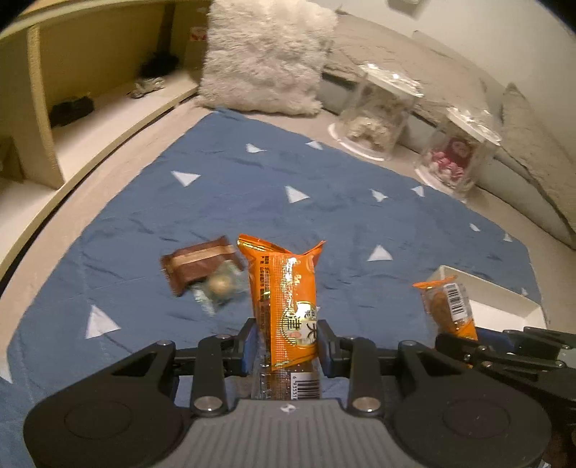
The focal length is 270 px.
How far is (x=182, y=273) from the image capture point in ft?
0.91

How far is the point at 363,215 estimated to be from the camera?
0.46 m

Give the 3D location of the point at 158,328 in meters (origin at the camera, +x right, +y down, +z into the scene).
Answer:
(-0.130, 0.065, 0.240)

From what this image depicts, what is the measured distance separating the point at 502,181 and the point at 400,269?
0.81 metres

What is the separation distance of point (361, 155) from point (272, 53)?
352 mm

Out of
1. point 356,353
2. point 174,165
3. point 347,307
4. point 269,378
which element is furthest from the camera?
point 174,165

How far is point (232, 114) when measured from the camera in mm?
531

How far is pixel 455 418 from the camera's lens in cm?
4.8

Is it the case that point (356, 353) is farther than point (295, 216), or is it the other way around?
point (295, 216)

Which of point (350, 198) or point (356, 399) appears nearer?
point (356, 399)

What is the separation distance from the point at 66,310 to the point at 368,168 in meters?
0.61

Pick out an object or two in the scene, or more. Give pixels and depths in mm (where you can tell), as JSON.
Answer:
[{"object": "orange snack packet", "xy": [284, 298], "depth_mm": 145}, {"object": "small clear-wrapped sweet", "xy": [220, 284]}, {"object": "fluffy cushion", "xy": [262, 57], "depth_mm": 492}, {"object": "brown packet", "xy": [201, 265], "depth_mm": 292}, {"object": "blue quilt", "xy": [324, 201], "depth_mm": 452}]

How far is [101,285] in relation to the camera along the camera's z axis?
9.39 inches

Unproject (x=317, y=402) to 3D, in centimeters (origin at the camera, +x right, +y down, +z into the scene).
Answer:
(0.7, 3.6, 6.3)

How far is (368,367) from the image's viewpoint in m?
0.08

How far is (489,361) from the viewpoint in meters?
0.12

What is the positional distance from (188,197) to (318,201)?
0.700 ft

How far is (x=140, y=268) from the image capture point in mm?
272
